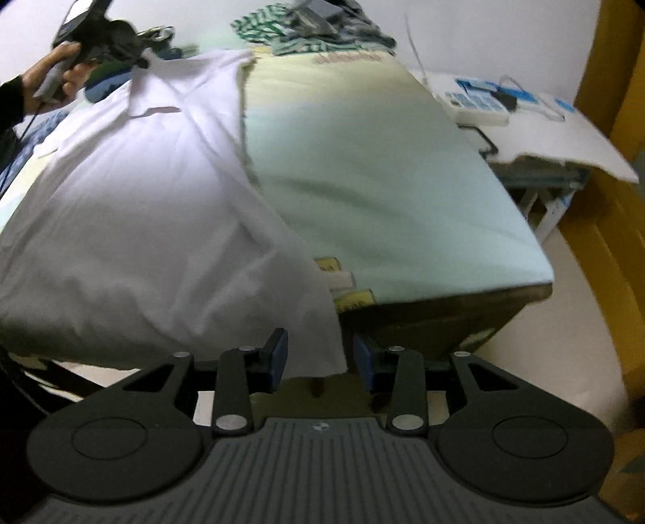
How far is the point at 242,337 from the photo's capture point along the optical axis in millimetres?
165

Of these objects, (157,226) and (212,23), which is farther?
(212,23)

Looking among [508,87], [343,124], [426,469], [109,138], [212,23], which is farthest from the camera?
[508,87]

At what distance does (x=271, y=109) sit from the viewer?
313 millimetres

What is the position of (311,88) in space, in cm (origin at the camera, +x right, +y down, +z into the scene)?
(-1.4, -22.8, 34.8)

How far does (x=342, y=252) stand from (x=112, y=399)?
15.6 centimetres

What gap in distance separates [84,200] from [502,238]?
39.4 cm

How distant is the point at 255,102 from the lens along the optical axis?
1.082 feet

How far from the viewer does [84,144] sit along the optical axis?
0.333m

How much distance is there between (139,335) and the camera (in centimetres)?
16.5

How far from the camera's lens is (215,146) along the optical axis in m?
0.267

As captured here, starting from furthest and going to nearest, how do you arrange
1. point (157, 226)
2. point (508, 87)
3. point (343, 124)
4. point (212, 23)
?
point (508, 87) → point (212, 23) → point (343, 124) → point (157, 226)

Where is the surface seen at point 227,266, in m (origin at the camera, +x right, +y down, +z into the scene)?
(-0.060, 0.003, 0.183)

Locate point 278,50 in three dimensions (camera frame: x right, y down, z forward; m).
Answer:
(-0.081, -0.392, 0.451)

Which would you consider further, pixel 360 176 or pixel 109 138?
pixel 109 138

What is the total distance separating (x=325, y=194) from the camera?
0.221m

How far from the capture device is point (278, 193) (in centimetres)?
22.3

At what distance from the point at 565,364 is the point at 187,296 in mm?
1165

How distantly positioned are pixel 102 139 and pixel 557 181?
91.3cm

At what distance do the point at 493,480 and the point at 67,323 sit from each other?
0.253 meters

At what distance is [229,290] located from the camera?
0.172 metres

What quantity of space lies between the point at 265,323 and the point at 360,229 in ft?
0.291

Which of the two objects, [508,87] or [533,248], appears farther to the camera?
[508,87]
